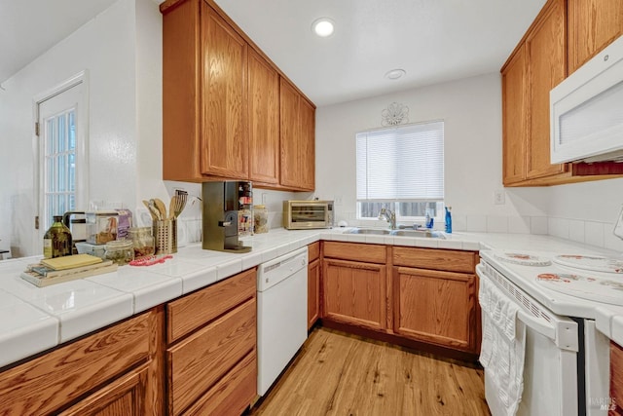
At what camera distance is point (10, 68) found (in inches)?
82.3

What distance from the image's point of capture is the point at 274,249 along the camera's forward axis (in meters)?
1.38

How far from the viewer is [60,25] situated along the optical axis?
158 centimetres

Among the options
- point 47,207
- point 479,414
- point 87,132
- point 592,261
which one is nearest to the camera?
point 592,261

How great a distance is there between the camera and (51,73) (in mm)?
1814

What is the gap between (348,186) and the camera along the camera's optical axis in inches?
105

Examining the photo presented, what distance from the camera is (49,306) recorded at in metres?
0.62

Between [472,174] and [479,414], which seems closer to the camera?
[479,414]

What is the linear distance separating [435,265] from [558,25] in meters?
1.57

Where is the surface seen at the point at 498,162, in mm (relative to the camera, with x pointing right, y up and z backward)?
(1674, 409, -2094)

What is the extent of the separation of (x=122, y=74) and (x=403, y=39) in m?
1.81

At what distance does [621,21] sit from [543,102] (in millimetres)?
586

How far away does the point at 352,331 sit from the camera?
6.72ft

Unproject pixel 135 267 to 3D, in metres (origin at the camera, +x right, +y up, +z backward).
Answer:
(-0.75, -0.25, -1.00)

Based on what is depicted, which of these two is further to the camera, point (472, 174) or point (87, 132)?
point (472, 174)

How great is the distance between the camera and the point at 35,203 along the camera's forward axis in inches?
77.0

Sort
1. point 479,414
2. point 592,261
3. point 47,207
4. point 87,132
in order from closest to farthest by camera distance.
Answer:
point 592,261 < point 479,414 < point 87,132 < point 47,207

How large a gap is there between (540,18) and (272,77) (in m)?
1.84

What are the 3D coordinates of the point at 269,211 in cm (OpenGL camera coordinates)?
(-45, -4, -247)

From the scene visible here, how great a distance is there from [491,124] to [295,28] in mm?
1865

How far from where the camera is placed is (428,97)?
231 cm

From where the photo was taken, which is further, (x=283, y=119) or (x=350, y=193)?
(x=350, y=193)

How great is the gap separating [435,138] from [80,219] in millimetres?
2747
